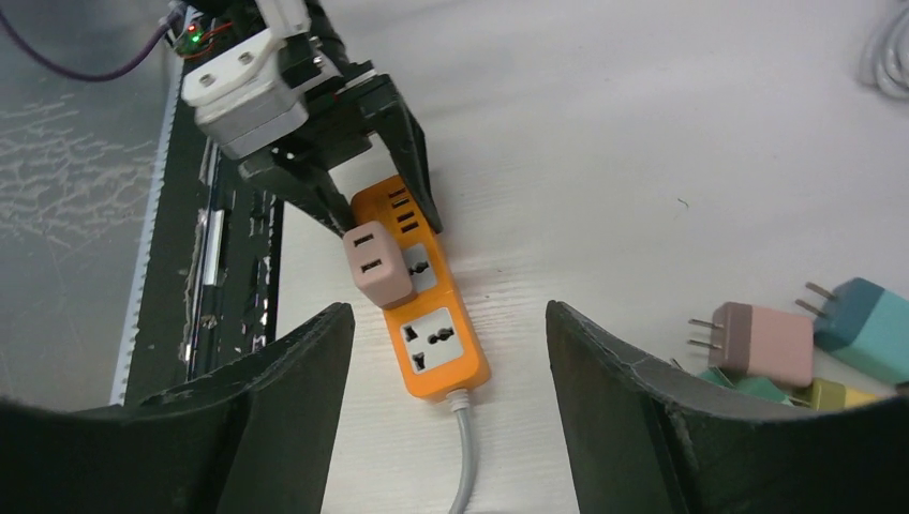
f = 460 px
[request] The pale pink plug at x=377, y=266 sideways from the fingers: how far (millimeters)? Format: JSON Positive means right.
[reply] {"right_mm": -41}
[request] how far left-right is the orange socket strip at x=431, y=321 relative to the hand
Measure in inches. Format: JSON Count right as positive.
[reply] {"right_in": -0.5}
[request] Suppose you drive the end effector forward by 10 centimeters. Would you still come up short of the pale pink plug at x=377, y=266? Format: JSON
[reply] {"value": false}
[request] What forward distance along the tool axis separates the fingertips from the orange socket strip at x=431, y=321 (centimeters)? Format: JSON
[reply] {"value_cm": 7.3}
